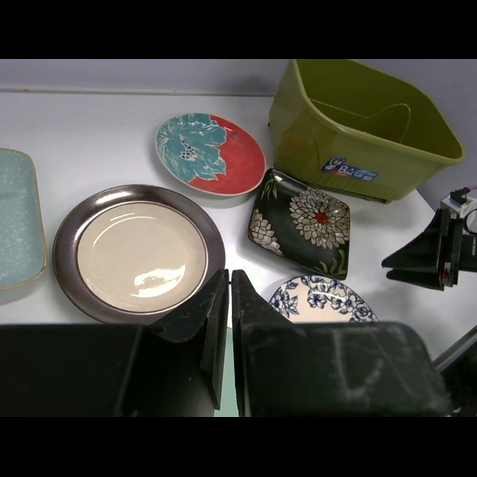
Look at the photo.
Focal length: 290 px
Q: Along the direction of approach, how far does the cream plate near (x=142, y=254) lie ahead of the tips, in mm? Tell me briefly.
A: 166 mm more.
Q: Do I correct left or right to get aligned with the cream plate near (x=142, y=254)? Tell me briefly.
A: Left.
